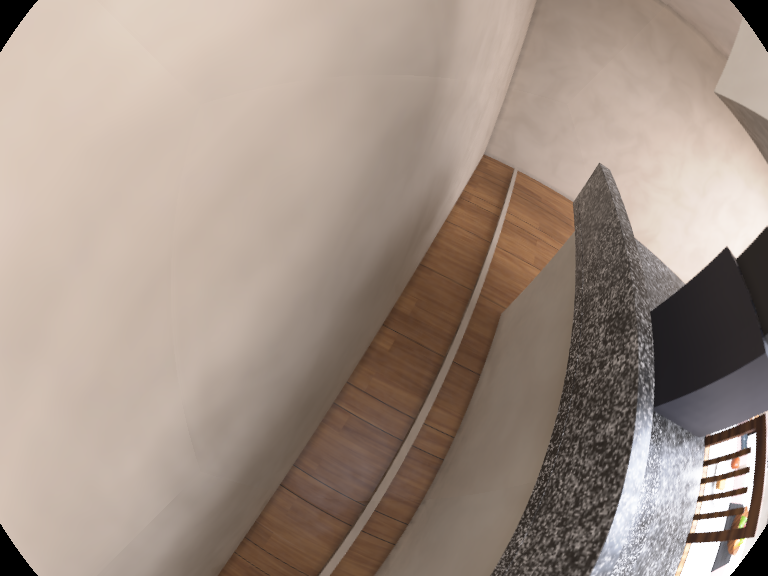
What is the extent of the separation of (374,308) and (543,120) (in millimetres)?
2757

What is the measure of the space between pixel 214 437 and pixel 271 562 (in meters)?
1.218

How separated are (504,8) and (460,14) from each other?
0.626 metres

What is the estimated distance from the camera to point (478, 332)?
1.574m

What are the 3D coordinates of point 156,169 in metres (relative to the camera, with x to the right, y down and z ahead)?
(-0.148, -0.077, 0.121)

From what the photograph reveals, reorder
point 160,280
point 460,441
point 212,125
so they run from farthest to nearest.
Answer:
point 460,441 → point 160,280 → point 212,125

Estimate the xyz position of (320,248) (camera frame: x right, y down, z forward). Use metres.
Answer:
(-0.098, -0.061, 0.409)

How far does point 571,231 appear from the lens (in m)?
2.282

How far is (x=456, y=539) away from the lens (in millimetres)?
567

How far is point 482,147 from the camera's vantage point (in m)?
2.265

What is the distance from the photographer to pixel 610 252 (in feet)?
1.809

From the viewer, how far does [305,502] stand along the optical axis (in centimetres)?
97.7

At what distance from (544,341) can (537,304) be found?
0.956 feet

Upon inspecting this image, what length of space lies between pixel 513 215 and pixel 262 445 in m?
2.496

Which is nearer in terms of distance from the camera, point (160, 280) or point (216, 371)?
point (160, 280)

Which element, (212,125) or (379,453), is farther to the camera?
(379,453)

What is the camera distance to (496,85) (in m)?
1.274

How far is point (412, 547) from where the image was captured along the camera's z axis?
0.748 metres

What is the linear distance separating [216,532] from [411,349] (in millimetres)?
1269

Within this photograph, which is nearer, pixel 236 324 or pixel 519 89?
pixel 236 324

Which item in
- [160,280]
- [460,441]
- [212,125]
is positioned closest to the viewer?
[212,125]

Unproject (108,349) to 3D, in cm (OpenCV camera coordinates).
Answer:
(-21.2, 4.7, 12.7)

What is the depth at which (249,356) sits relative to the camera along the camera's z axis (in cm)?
34.9
